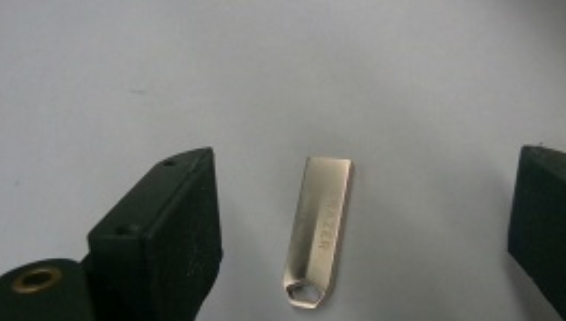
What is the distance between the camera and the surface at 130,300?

approximately 7.2 cm

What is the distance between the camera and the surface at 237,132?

approximately 13.6 cm

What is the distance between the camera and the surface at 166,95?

approximately 14.9 cm

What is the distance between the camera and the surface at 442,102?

approximately 11.7 cm

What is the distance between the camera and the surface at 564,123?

approximately 10.4 cm

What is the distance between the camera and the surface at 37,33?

approximately 18.2 cm

